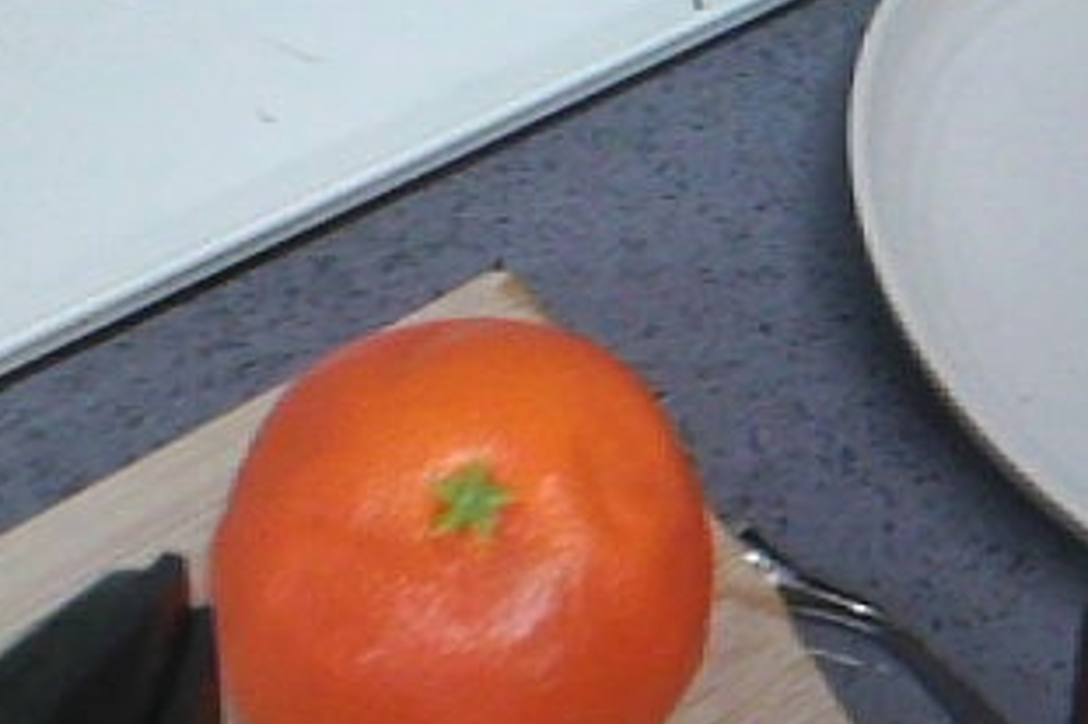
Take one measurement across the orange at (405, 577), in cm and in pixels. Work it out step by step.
Physical size ≈ 6.8 cm
Opposite edges: (211, 577), (711, 577)
Size in the image = 711 - 211 = 500 px
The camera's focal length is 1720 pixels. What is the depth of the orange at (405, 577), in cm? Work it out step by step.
Distance from the camera = focal length * physical size / size in the image = 1720 * 6.8 / 500 = 23.4 cm
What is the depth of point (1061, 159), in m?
0.355
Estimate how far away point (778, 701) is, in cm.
26.8
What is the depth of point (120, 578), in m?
0.109
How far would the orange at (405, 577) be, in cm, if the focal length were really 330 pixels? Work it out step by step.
Distance from the camera = focal length * physical size / size in the image = 330 * 6.8 / 500 = 4.5 cm
